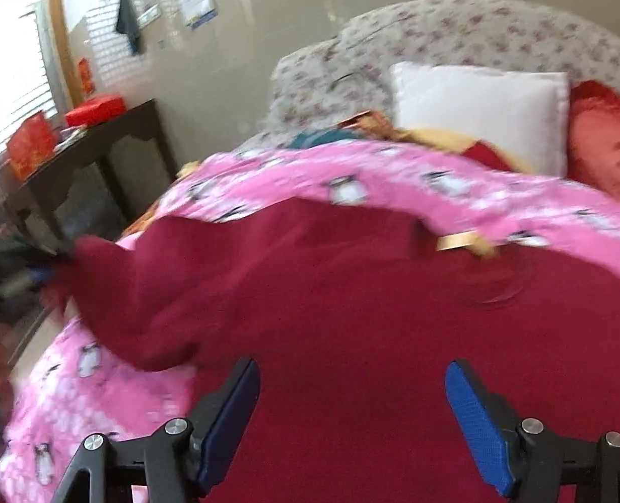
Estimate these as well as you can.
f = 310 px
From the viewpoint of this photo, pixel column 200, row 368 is 8 in away.
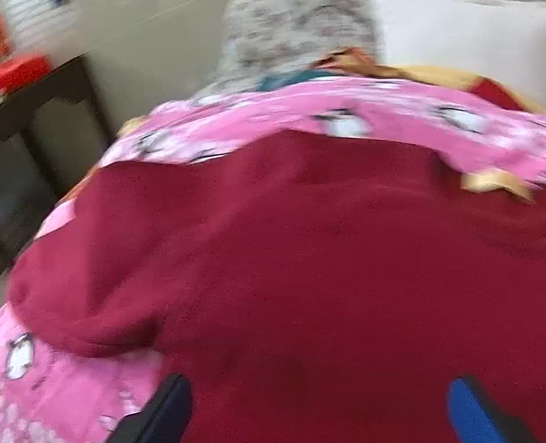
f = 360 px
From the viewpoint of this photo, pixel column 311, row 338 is 6 in away.
